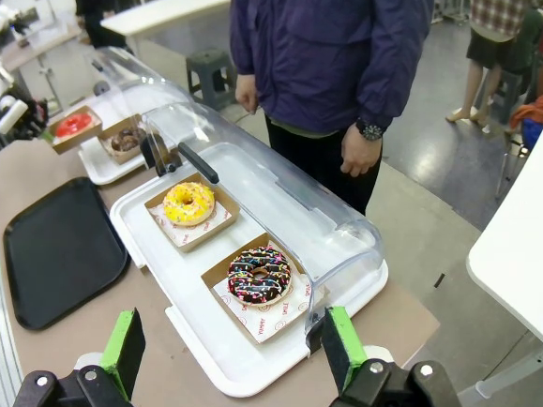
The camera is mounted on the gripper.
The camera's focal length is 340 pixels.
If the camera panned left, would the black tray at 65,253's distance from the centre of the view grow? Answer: no
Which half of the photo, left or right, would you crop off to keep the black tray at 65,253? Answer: right
